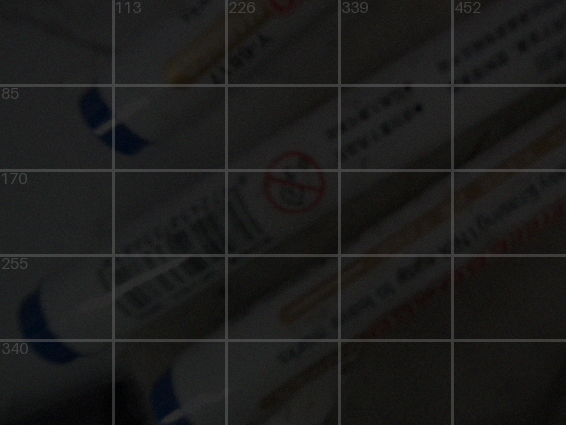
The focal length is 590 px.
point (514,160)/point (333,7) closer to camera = Point (514,160).
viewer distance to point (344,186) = 9 centimeters.
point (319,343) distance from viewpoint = 9 centimeters.
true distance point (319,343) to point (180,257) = 2 centimeters.
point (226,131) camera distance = 11 centimeters.
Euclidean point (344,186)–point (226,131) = 3 centimeters.
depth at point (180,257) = 9 centimeters.
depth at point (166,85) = 9 centimeters.
